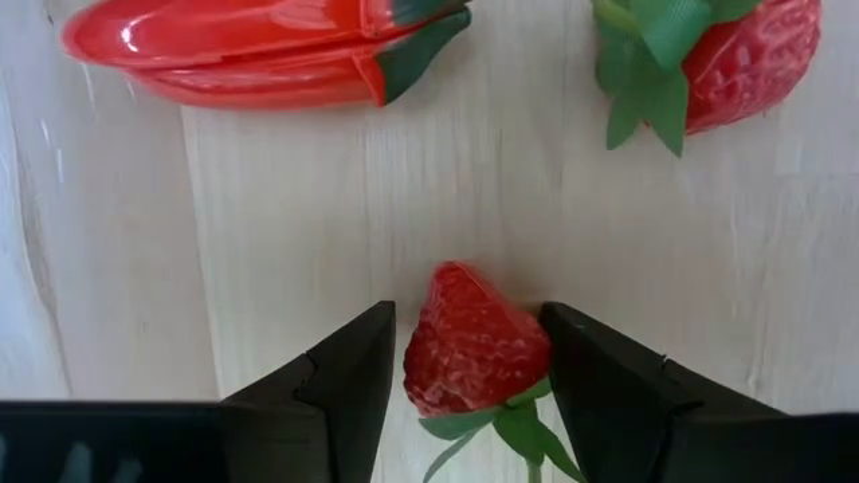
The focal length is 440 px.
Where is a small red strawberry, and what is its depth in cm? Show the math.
Position in the image: (469, 356)
Edge pixels: (407, 393), (549, 365)
Span in pixels = √((549 - 407)² + (393 - 365)²) = 145 px
Actual span ≈ 2.9 cm
Distance from the camera = focal length · actual span / span in pixels = 440 · 2.9 / 145 = 8.8 cm
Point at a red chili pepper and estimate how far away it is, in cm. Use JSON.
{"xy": [255, 54], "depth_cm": 7.3}
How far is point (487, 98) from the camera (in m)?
0.10
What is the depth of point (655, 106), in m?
0.08
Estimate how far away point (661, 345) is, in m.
0.10
